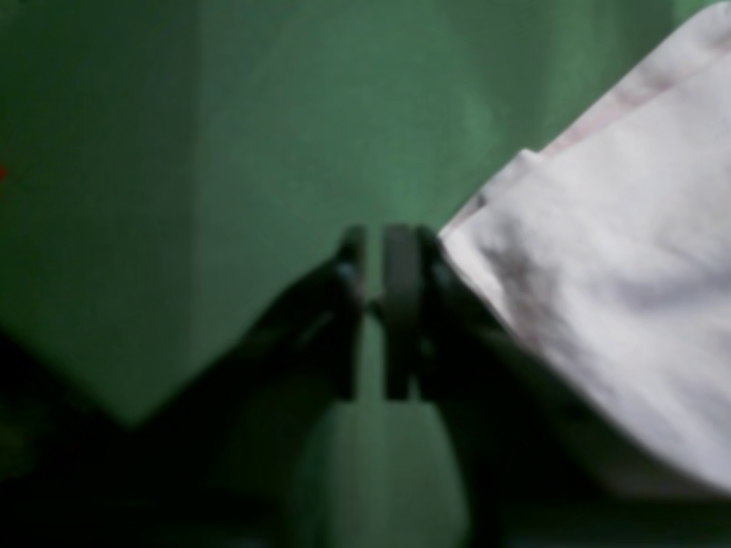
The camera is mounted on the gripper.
[INFO] the spot at pixel (553, 253) z distance from camera: 5.8 inches
[INFO] estimated depth of the spot at pixel (728, 205): 5.9 inches
[INFO] sensor-to-spot at pixel (380, 524) distance: 5.4 inches
